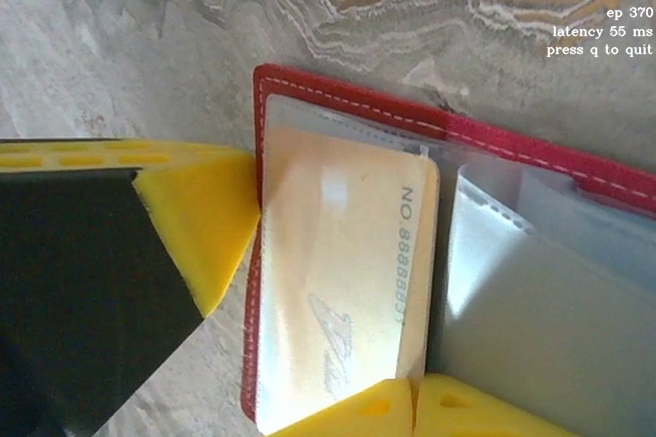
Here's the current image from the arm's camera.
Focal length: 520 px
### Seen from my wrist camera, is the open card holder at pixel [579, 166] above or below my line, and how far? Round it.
5 centimeters up

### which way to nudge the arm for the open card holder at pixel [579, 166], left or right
right

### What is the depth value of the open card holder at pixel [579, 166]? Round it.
8 centimeters

